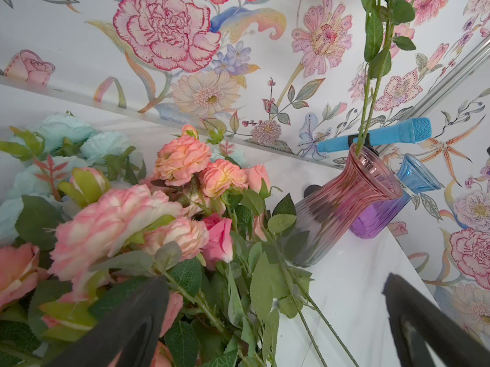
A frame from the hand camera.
Seen from the camera, does reaching the coral rose located at <185, 155> from its right put the hand between the vase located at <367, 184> and the coral rose located at <185, 155>?
=> yes
If the vase were turned to face toward the coral rose located at <185, 155>, which way would it face in the image, left or right?
=> left
